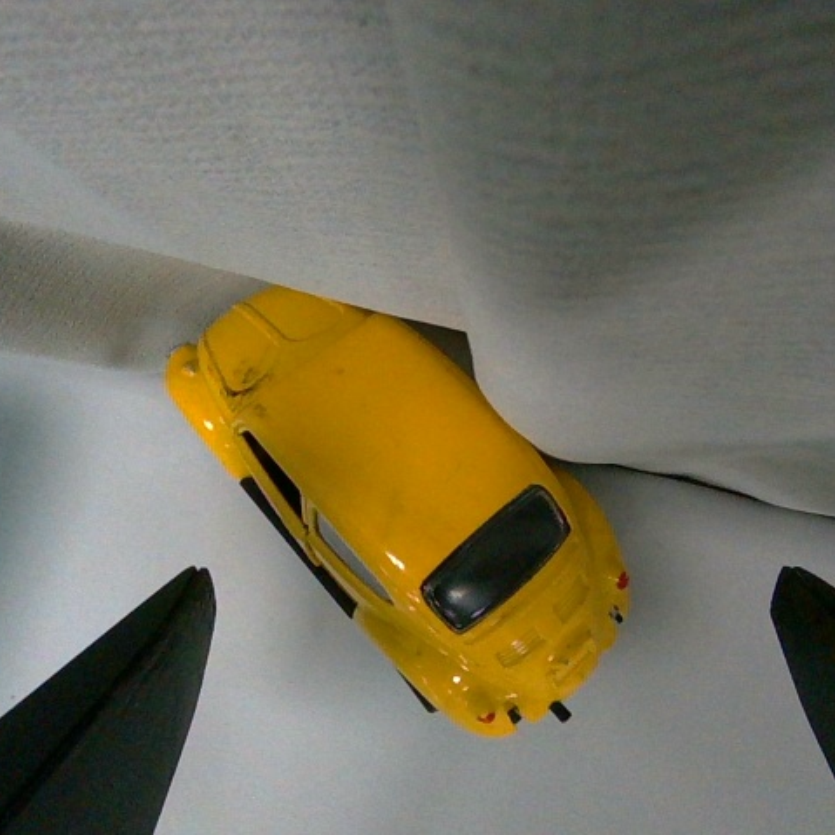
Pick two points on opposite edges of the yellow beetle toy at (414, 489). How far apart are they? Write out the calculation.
True size ~ 9.1 cm
Opposite edges: (252, 296), (579, 687)
Apparent size = sqrt((579 - 252)**2 + (687 - 296)**2) = 510 px
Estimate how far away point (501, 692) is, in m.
0.111
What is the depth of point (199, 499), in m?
0.150
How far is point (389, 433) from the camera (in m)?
0.109
